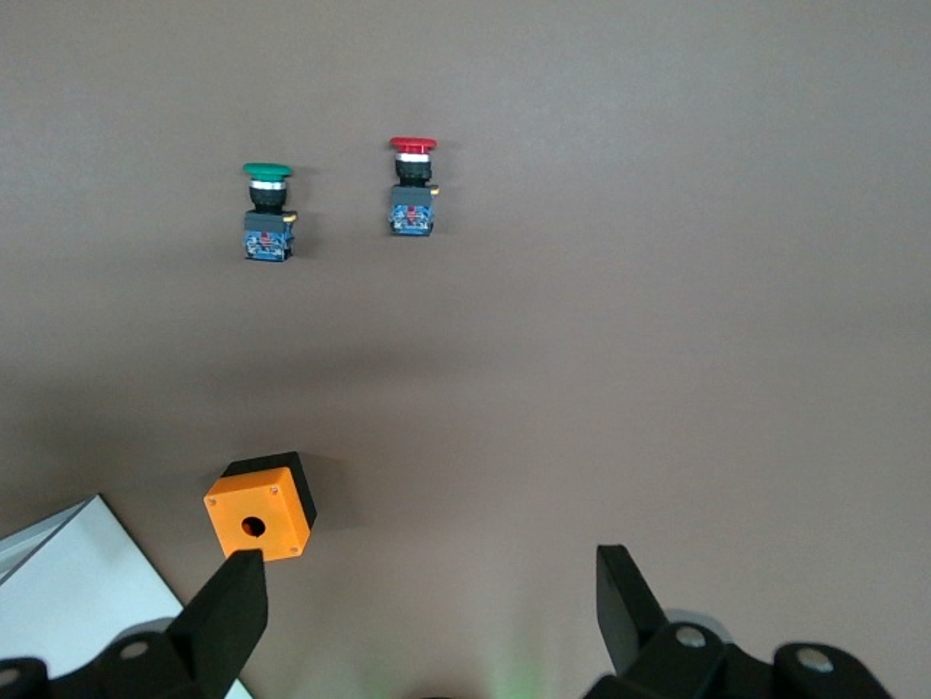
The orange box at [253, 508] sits 15.9 inches from the gripper's fingertips.
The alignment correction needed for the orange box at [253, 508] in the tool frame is 7.2 inches to the left and 4.9 inches down.
